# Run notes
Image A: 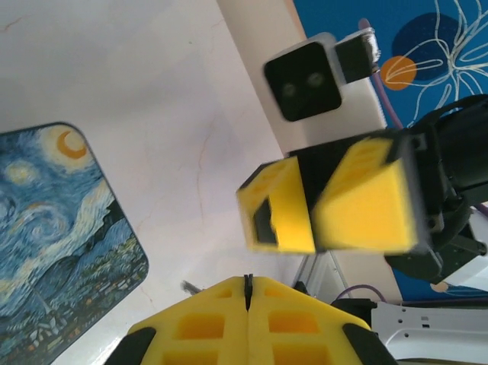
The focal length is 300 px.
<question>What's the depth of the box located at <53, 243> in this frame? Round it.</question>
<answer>18 cm</answer>
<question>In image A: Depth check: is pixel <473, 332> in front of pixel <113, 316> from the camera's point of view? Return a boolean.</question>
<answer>false</answer>
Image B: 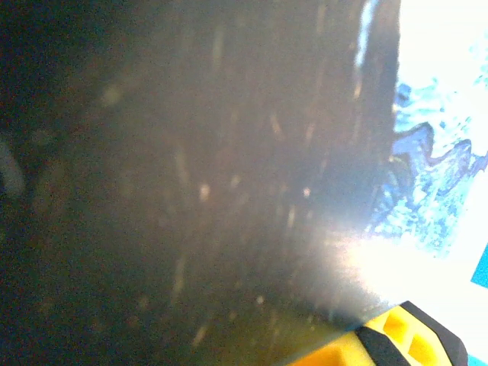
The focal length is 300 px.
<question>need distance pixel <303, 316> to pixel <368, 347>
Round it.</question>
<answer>2 cm</answer>
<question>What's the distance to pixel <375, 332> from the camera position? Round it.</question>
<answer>6 cm</answer>
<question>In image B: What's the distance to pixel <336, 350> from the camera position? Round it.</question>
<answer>6 cm</answer>
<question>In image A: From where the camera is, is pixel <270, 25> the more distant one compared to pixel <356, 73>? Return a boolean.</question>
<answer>true</answer>
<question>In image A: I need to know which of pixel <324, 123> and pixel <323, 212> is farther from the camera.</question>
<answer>pixel <324, 123></answer>
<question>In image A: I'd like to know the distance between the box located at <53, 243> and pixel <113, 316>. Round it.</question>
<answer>13 cm</answer>
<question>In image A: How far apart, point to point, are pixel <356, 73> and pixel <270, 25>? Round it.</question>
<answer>52 cm</answer>
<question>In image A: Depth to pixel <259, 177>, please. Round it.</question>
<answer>17 cm</answer>
